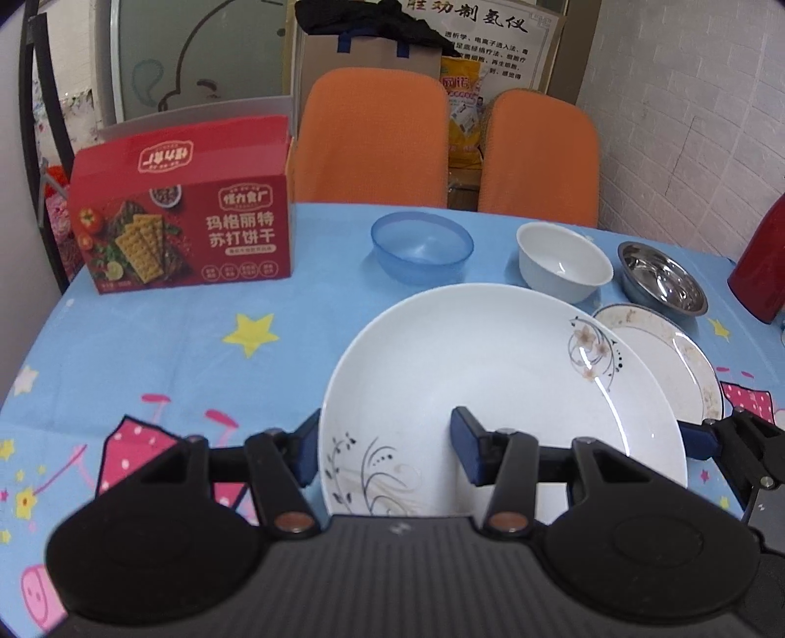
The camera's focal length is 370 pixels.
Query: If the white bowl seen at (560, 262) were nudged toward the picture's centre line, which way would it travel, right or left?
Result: Left
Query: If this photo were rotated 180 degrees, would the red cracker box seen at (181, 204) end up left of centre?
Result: No
